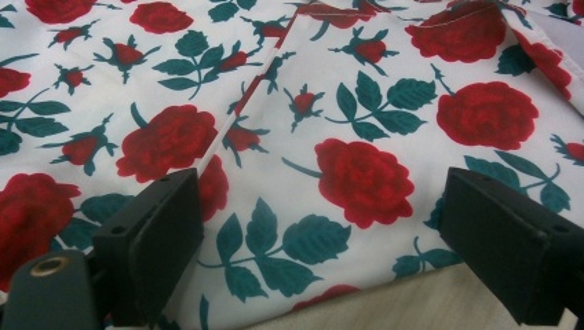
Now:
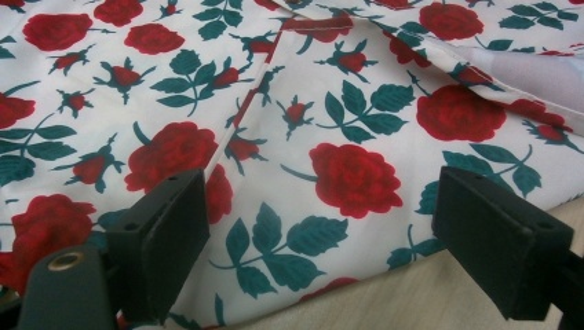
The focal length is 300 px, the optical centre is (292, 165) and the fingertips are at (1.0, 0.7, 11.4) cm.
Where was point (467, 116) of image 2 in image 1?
[492, 122]
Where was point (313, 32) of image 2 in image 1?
[330, 17]
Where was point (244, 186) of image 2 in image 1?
[241, 179]
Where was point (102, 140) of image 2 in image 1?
[96, 120]
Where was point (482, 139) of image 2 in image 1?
[508, 148]
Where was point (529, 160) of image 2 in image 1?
[557, 179]
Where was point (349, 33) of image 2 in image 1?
[369, 20]
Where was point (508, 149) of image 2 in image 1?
[536, 163]
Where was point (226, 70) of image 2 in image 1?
[234, 54]
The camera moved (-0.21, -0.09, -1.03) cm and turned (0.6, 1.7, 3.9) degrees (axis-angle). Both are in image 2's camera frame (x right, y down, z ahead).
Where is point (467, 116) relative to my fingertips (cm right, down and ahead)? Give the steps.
Same point in image 1: (492, 122)
Lens distortion: small
Without the rotation = (492, 122) rotated by (-0.6, -1.7, -3.9) degrees = (476, 113)
Disparity in x = 476 − 467 = 9 px, too small to triangulate
Depth ≈ 13.4 cm
Right of the camera = (x − centre x) × depth ÷ focal length = (467 − 292) × 13.4 ÷ 300 = 7.8 cm
Down from the camera = (y − centre y) × depth ÷ focal length = (116 − 165) × 13.4 ÷ 300 = -2.2 cm
Offset = (right, down, depth) − fingertips = (7.8, -2.2, 13.4) − (1.0, 0.7, 11.4) = (6.8, -2.9, 2.0) cm
If I closed now, would that point be between the fingertips? no
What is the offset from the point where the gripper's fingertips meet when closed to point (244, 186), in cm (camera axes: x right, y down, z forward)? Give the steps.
Same point in image 1: (241, 179)
Lens distortion: small
Without the rotation = (241, 179) rotated by (-0.6, -1.7, -3.9) degrees = (233, 186)
Disparity in x = 233 − 244 = -11 px
Pixels from centre = 233 − 292 = -59 px
Depth = (focal length × move right − pixels from centre × move ahead) ÷ disparity = (300 × (-0.21) − (-59) × (-1.03)) ÷ (-11) = (-63 − 60.77) ÷ (-11) = -123.77 ÷ (-11) = 11.3 cm
Right of the camera = (x − centre x) × depth ÷ focal length = (244 − 292) × 11.3 ÷ 300 = -1.8 cm
Down from the camera = (y − centre y) × depth ÷ focal length = (186 − 165) × 11.3 ÷ 300 = 0.8 cm
Offset = (right, down, depth) − fingertips = (-1.8, 0.8, 11.3) − (1.0, 0.7, 11.4) = (-2.8, 0.1, -0.1) cm
If I closed now, would that point be between the fingertips? maybe
